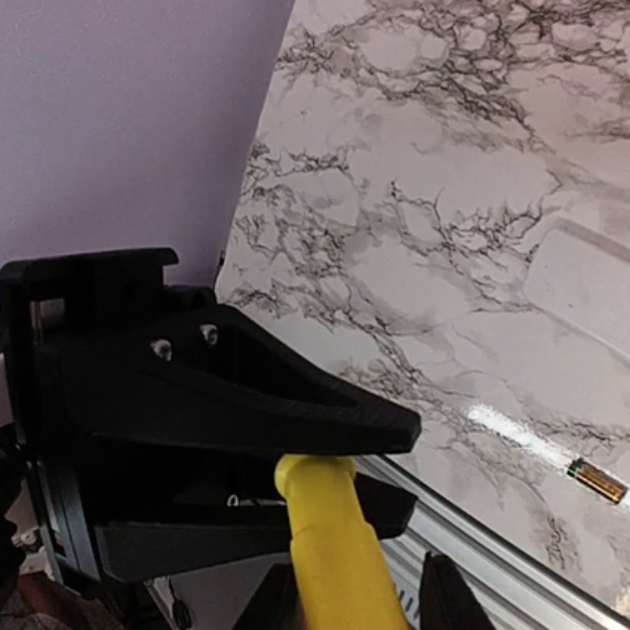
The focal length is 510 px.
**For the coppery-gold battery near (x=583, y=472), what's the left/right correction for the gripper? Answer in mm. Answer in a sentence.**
The left/right displacement of the coppery-gold battery near (x=583, y=472) relative to the tool tip is 153 millimeters to the right.

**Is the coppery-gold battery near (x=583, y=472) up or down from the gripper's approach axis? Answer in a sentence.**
In the tool frame, the vertical direction toward the coppery-gold battery near (x=583, y=472) is down.

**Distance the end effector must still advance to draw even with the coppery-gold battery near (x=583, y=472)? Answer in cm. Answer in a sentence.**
The coppery-gold battery near (x=583, y=472) lies ahead of the gripper tips, along the gripper axis, by 16.8 centimeters.

